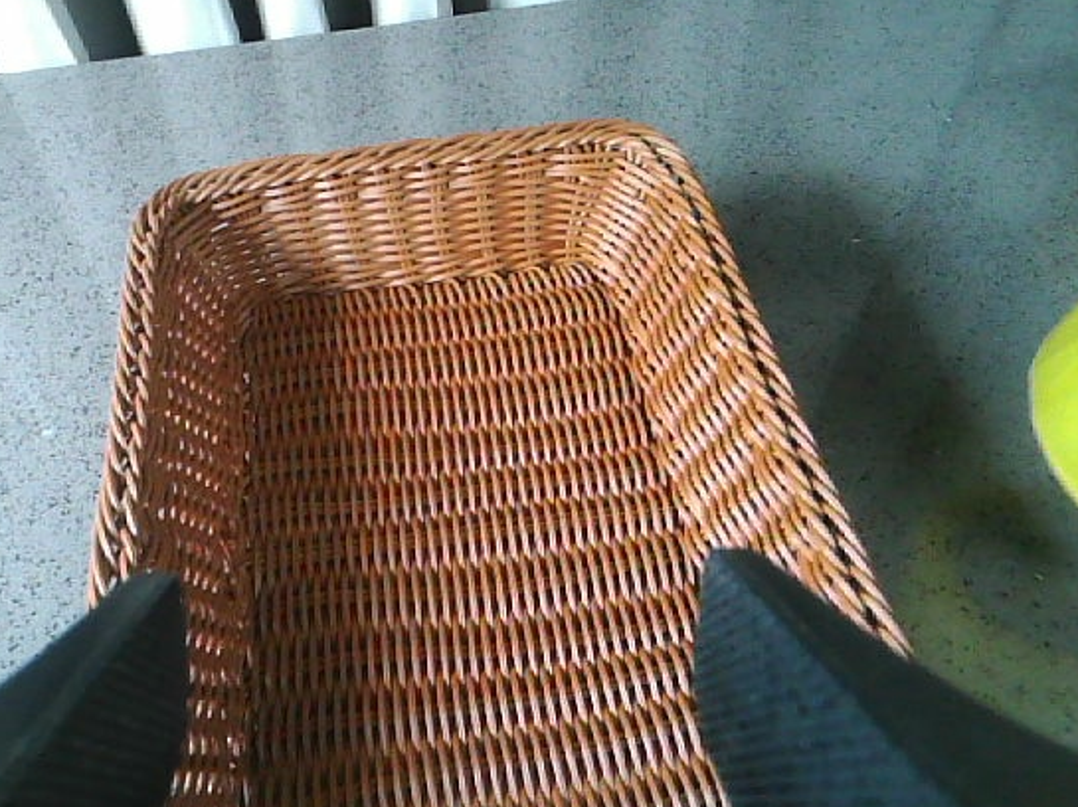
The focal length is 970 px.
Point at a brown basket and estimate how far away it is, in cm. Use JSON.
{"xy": [453, 398], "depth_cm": 41.9}
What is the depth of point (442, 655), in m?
0.349
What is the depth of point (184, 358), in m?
0.399
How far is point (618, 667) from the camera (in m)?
0.343
